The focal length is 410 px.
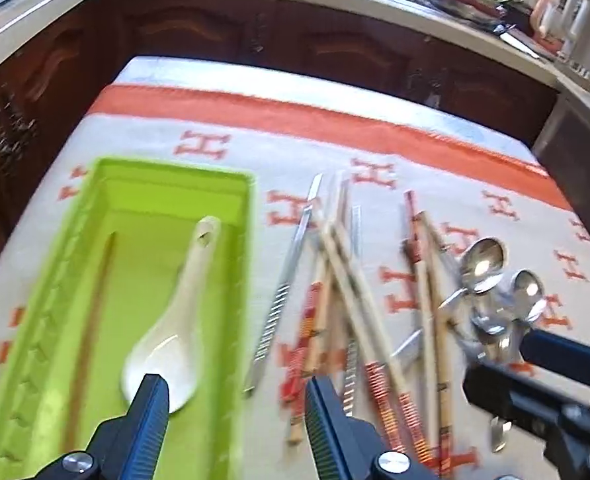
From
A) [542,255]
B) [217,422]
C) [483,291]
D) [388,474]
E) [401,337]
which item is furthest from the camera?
[542,255]

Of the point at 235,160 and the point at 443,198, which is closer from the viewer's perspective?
the point at 235,160

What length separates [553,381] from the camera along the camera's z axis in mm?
286

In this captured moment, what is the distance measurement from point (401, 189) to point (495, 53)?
0.703 m

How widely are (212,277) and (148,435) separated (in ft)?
0.647

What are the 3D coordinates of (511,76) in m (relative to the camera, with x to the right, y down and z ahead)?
(0.566, -0.423, 0.881)

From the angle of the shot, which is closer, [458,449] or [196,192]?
[458,449]

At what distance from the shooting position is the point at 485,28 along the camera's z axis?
0.970 meters

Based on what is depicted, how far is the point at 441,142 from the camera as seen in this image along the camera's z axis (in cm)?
53.1

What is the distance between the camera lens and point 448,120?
610mm

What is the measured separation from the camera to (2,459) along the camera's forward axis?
0.431ft

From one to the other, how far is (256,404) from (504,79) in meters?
1.012

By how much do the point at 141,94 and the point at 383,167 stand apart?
290 millimetres

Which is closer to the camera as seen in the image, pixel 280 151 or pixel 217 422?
pixel 217 422

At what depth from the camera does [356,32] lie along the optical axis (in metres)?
0.792

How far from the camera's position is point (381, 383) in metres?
0.244

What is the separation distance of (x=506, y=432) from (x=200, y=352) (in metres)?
0.225

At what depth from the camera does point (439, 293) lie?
0.318 meters

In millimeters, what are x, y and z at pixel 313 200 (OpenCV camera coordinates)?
(17, -35, 364)

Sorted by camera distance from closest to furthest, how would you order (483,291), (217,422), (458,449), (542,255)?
(217,422) → (458,449) → (483,291) → (542,255)

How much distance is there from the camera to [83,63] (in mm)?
658

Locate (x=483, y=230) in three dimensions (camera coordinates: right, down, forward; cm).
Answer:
(20.6, -1.3, 40.8)
